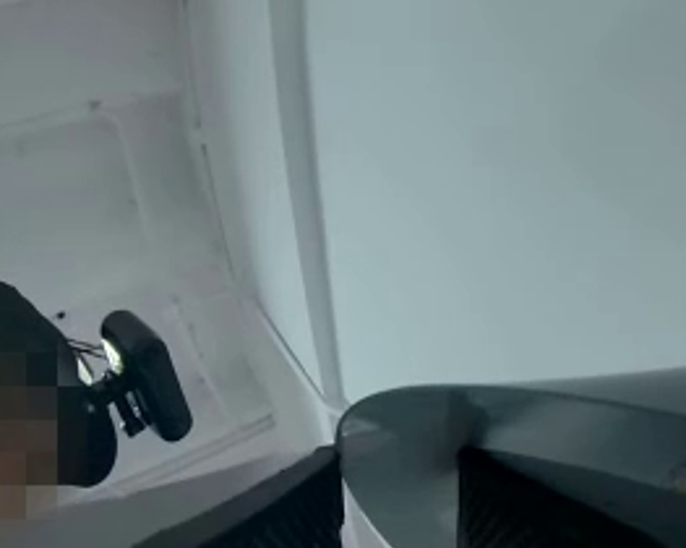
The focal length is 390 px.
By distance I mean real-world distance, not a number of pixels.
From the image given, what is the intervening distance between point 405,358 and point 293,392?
1116 mm

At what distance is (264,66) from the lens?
77.1 centimetres

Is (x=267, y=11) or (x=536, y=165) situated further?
(x=267, y=11)

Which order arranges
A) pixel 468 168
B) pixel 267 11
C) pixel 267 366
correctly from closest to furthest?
pixel 468 168, pixel 267 11, pixel 267 366

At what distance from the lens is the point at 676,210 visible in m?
0.241

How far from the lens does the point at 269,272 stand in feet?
4.379

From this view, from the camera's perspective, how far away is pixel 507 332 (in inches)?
18.78

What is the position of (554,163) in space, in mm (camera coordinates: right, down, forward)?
(201, -107, 334)

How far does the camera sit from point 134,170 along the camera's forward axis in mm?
1572

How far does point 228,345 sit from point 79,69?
1655 mm

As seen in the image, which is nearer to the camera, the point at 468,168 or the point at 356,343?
the point at 468,168

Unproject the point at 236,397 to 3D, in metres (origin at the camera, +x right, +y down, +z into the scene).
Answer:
(-0.740, 0.843, 2.647)

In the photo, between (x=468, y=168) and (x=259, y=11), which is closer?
(x=468, y=168)

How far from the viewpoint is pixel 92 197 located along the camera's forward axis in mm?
1542

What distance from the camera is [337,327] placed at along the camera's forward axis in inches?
42.20

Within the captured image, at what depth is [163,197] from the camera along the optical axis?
1691mm

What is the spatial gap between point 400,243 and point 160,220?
1.443 metres

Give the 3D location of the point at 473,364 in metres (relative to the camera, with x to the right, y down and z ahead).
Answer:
(0.195, 0.138, 0.566)

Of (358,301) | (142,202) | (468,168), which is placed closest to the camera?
(468,168)

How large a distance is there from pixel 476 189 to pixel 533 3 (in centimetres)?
21.5

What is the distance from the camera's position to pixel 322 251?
3.190 ft

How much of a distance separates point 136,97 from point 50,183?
1.632 feet

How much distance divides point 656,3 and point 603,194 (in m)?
0.165
